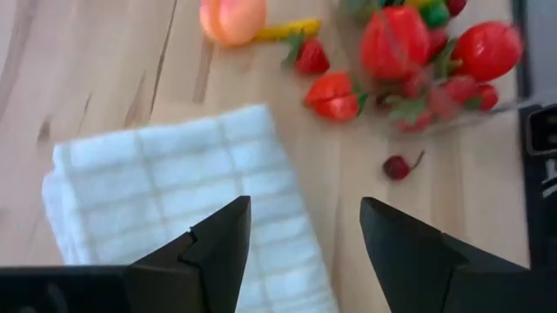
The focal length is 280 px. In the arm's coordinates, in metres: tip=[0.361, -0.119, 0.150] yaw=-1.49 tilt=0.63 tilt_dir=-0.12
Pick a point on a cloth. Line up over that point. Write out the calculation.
Cloth: pixel (137, 182)
Going straight down, the gripper lands at: (273, 223)
Error right in the picture: about -0.101 m
Error up in the picture: about 0.029 m
Picture right, in the arm's axes = (cos(yaw), sin(yaw)) = (cos(-1.49), sin(-1.49)) = (0.081, -0.997)
Picture up, in the arm's axes = (-sin(yaw), cos(yaw)) = (0.997, 0.081)
Move = error right * picture right + error up * picture up = -0.101 * (0.081, -0.997) + 0.029 * (0.997, 0.081) = (0.021, 0.103) m
Goal = tip + move = (0.361, -0.119) + (0.021, 0.103) = (0.382, -0.016) m
Distance to move = sqrt(0.021^2 + 0.103^2) = 0.105 m
Already lined up (within 0.02 m)? 0.105 >= 0.02, so no
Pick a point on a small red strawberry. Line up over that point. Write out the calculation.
Small red strawberry: pixel (308, 59)
Going straight down, the gripper lands at: (273, 223)
Error right in the picture: about 0.031 m
Error up in the picture: about 0.143 m
Picture right, in the arm's axes = (cos(yaw), sin(yaw)) = (cos(-1.49), sin(-1.49)) = (0.081, -0.997)
Picture up, in the arm's axes = (-sin(yaw), cos(yaw)) = (0.997, 0.081)
Move = error right * picture right + error up * picture up = 0.031 * (0.081, -0.997) + 0.143 * (0.997, 0.081) = (0.145, -0.019) m
Goal = tip + move = (0.361, -0.119) + (0.145, -0.019) = (0.506, -0.138) m
Distance to move = sqrt(0.145^2 + (-0.019)^2) = 0.146 m
Already lined up (within 0.02 m)? 0.146 >= 0.02, so no
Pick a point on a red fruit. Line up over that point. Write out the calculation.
Red fruit: pixel (490, 47)
Going straight down, the gripper lands at: (273, 223)
Error right in the picture: about 0.193 m
Error up in the picture: about 0.154 m
Picture right, in the arm's axes = (cos(yaw), sin(yaw)) = (cos(-1.49), sin(-1.49)) = (0.081, -0.997)
Picture up, in the arm's axes = (-sin(yaw), cos(yaw)) = (0.997, 0.081)
Move = error right * picture right + error up * picture up = 0.193 * (0.081, -0.997) + 0.154 * (0.997, 0.081) = (0.169, -0.180) m
Goal = tip + move = (0.361, -0.119) + (0.169, -0.180) = (0.530, -0.299) m
Distance to move = sqrt(0.169^2 + (-0.180)^2) = 0.247 m
Already lined up (within 0.02 m)? 0.247 >= 0.02, so no
